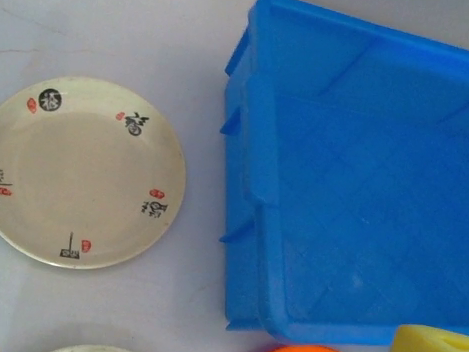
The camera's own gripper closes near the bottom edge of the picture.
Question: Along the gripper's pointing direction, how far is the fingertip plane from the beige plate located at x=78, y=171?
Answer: I'd say 0.206 metres.

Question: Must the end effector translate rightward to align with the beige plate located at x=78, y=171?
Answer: no

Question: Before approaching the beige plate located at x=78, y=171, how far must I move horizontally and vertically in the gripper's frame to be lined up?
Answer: You'd move 0.084 metres to the left and 0.037 metres down.

